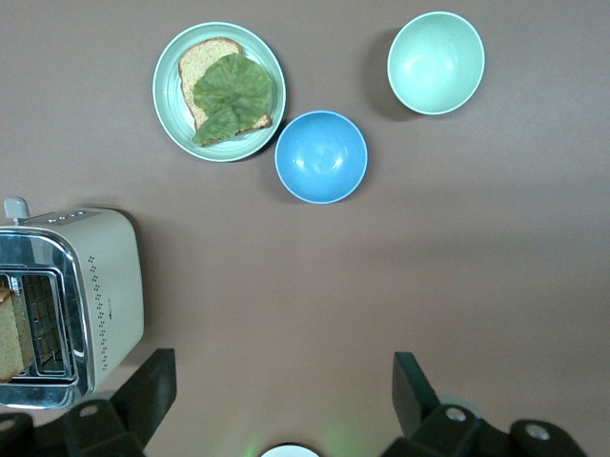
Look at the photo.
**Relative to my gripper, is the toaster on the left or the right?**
My answer: left.

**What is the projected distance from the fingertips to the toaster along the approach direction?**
28.7 cm in the pointing direction.

